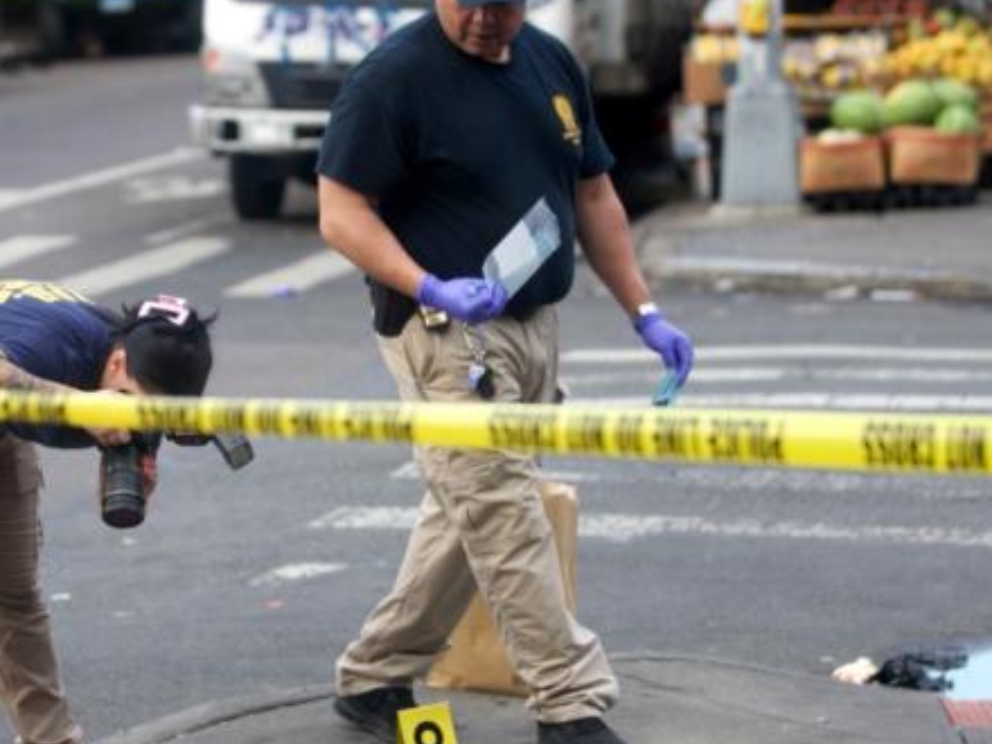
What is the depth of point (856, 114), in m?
17.08
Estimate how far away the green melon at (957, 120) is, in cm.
1689.1
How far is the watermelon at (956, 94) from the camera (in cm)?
1710.9
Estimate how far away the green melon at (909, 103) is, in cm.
1704.7
